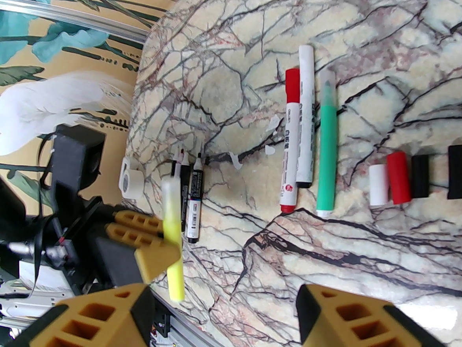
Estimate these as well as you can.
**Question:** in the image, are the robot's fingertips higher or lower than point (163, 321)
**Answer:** higher

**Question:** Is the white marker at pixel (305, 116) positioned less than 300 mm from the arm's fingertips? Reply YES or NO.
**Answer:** YES

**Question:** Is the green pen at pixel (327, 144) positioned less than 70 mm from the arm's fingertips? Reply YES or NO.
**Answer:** NO

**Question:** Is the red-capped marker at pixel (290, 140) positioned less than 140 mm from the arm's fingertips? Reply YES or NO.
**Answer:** NO

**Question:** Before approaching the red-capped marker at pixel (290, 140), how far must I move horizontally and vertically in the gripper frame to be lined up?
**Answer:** 57 mm to the right and 23 mm down

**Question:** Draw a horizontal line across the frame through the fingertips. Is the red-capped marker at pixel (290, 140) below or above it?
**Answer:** above

